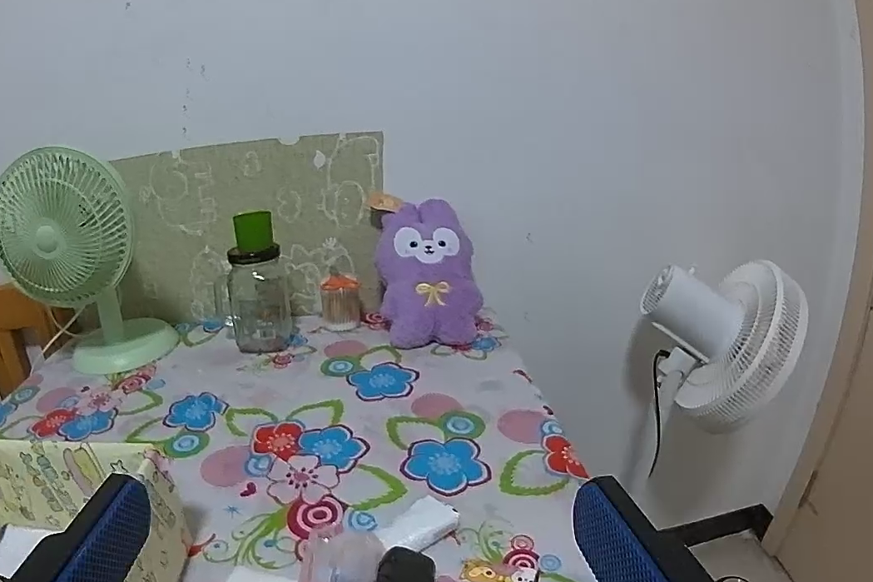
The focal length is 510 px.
Query: How long would a straight line from the white floor fan at x=741, y=332 to the green desk fan at x=62, y=216 be?
Result: 94.6 cm
Query: Does the purple plush toy have a width larger than 9 cm?
Result: Yes
Query: Camera-wise, the green desk fan at x=62, y=216 or the purple plush toy, which is closer?
Result: The green desk fan
